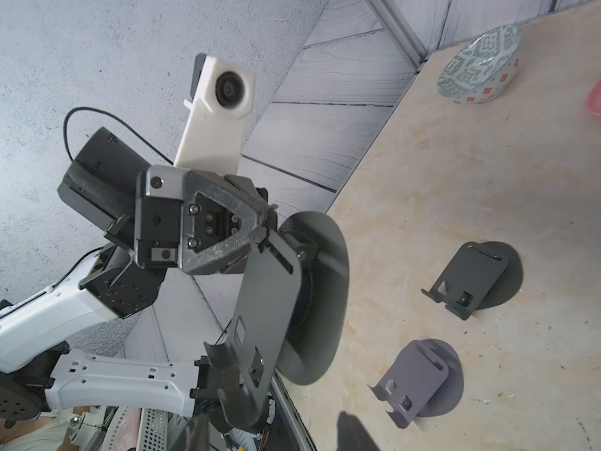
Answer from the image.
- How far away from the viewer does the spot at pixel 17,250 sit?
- 54.7 cm
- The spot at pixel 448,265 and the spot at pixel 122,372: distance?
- 45.4 cm
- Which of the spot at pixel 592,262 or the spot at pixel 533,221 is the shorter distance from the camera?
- the spot at pixel 592,262
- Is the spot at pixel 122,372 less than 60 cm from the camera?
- yep
